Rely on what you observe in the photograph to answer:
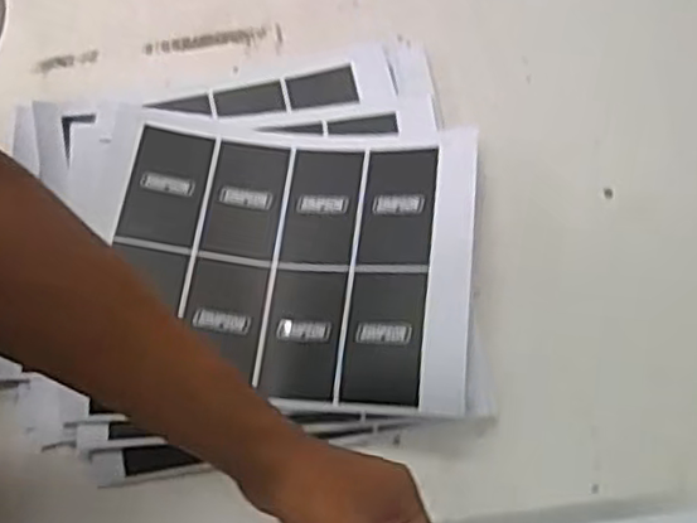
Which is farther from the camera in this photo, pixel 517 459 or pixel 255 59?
pixel 255 59

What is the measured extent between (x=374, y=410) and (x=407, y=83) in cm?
30.8

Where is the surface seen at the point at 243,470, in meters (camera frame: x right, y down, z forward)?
(-0.056, 0.113, 0.460)

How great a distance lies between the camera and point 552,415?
28.15 inches

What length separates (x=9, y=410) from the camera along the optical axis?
2.274ft

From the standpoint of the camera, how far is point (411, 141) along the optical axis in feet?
2.359

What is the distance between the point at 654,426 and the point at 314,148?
38.9cm

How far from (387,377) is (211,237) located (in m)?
0.195

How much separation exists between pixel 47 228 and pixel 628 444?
20.48 inches

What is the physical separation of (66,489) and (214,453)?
0.911 ft

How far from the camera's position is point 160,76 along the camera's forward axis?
0.781 m

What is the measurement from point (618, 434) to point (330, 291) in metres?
0.280

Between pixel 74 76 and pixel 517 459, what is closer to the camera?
pixel 517 459

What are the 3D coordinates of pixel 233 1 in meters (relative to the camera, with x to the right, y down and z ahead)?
(-0.114, -0.259, 0.810)

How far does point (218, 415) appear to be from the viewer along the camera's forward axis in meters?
0.444

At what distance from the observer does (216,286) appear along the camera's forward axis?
2.295 ft

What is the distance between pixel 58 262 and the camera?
409 mm

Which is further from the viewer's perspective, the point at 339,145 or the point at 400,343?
the point at 339,145

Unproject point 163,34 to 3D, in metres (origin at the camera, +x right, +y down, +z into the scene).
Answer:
(-0.179, -0.220, 0.793)

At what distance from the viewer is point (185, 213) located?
717 mm

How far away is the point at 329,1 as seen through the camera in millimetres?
808
